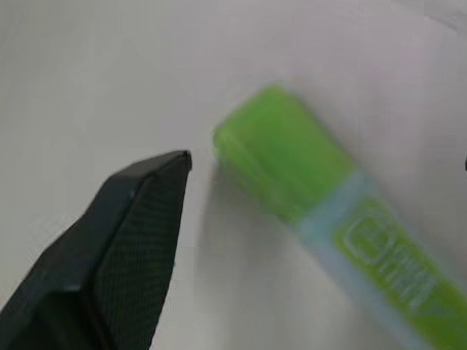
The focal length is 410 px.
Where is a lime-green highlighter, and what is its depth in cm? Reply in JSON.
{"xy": [273, 146], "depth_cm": 11.1}
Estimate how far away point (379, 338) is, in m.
0.107
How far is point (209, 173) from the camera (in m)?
0.112
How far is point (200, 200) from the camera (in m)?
0.109
